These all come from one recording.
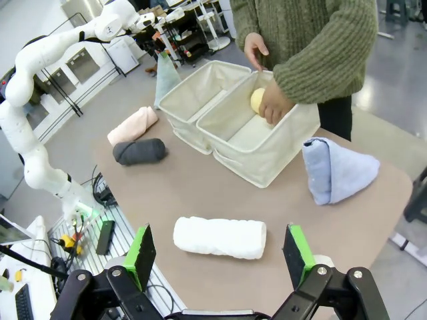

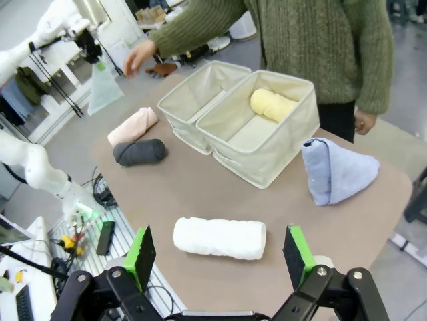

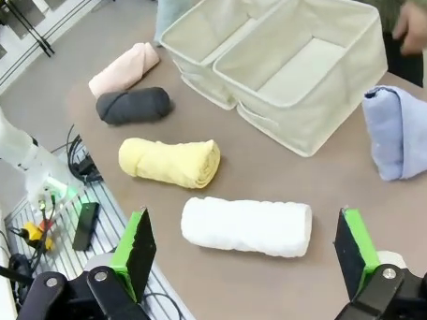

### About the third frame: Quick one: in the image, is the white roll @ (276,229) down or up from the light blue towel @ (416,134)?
down

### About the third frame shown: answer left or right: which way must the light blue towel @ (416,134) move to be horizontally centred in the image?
left

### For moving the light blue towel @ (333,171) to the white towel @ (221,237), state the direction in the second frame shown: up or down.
down

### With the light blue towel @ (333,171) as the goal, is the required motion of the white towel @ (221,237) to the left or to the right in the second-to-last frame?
right

